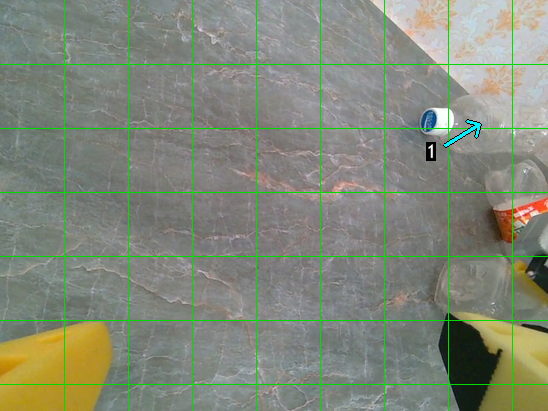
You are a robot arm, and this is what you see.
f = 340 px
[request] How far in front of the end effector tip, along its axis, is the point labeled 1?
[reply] 30.5 centimetres.
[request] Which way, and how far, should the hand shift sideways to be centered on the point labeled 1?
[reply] Right: 22.6 centimetres.
